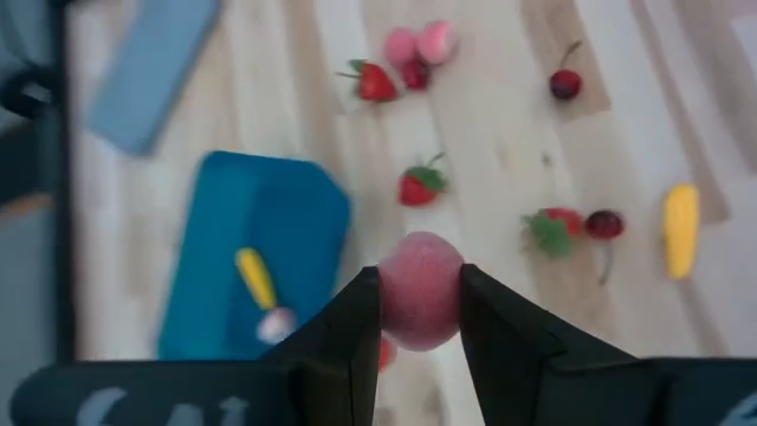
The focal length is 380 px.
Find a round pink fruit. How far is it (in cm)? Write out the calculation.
Location: (421, 290)
Edge pixels: (421, 232), (421, 350)
Apparent size = 350 - 232 = 118 px
Real size ≈ 3.2 cm
Distance from the camera = focal length * real size / apparent size = 380 * 3.2 / 118 = 10.3 cm
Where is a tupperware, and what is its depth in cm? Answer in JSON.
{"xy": [296, 225], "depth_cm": 36.0}
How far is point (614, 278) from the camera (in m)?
0.273
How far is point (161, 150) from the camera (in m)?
0.434
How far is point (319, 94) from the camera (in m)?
0.375
